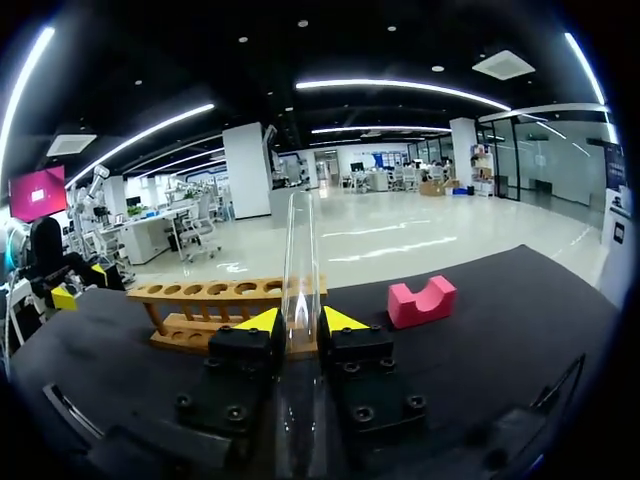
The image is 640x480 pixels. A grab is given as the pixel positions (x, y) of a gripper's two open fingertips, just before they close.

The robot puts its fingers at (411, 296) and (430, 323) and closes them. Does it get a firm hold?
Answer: Yes

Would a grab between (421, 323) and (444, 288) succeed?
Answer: No

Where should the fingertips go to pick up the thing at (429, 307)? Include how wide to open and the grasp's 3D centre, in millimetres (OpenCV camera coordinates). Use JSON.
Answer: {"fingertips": [[415, 289], [443, 326]], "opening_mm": 87, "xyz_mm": [154, 93, 225]}

